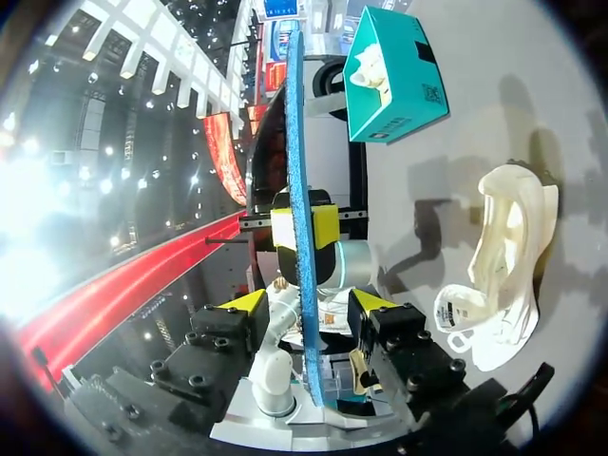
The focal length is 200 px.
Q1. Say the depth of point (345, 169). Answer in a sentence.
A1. The depth of point (345, 169) is 2.62 meters.

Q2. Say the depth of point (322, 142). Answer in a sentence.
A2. The depth of point (322, 142) is 2.52 meters.

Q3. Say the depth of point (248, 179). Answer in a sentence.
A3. The depth of point (248, 179) is 2.58 meters.

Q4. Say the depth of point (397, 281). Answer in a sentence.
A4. The depth of point (397, 281) is 0.62 meters.

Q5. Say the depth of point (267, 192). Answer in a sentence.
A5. The depth of point (267, 192) is 2.75 meters.

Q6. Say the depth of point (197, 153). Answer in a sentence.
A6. The depth of point (197, 153) is 5.51 meters.

